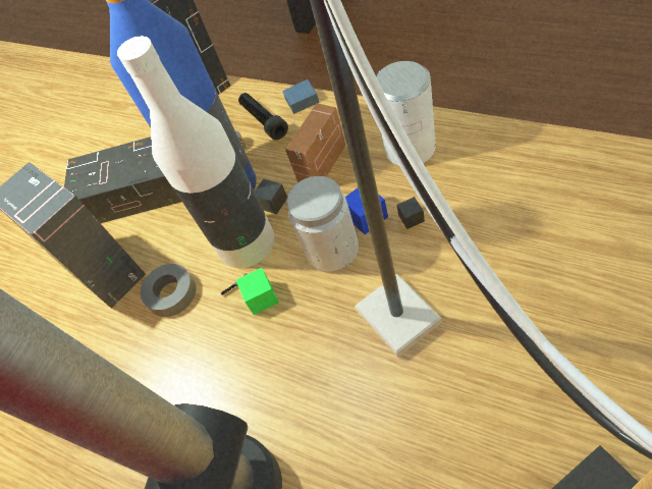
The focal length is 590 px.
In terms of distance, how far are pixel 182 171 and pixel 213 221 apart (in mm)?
84

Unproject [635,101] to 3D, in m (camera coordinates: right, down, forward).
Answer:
(0.848, -0.392, 1.610)

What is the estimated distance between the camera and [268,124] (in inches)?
32.02

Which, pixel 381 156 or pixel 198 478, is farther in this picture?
pixel 381 156

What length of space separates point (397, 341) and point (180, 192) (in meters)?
0.273

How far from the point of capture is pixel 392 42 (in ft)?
6.423

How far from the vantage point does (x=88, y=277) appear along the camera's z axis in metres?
0.678

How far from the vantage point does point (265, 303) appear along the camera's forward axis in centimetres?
67.4

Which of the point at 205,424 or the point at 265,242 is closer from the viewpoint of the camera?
the point at 205,424

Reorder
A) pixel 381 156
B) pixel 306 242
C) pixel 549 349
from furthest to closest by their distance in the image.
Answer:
pixel 381 156, pixel 306 242, pixel 549 349

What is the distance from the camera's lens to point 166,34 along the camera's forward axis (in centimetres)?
58.7

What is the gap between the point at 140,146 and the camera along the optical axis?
801 mm

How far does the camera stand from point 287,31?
2111mm

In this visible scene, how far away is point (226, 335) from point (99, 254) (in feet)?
0.571

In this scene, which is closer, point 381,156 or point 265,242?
point 265,242

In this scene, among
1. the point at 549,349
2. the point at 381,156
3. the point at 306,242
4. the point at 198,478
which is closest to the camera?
the point at 549,349

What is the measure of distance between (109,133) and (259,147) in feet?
0.855

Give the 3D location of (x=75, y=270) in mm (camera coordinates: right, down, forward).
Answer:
(-281, 29, 660)

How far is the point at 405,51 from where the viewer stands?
1.919 metres

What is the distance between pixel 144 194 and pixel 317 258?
271 mm

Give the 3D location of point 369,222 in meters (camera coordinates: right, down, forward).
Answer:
(0.036, -0.018, 0.487)

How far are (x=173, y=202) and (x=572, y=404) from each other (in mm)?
547

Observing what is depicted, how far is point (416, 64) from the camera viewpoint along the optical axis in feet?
2.230
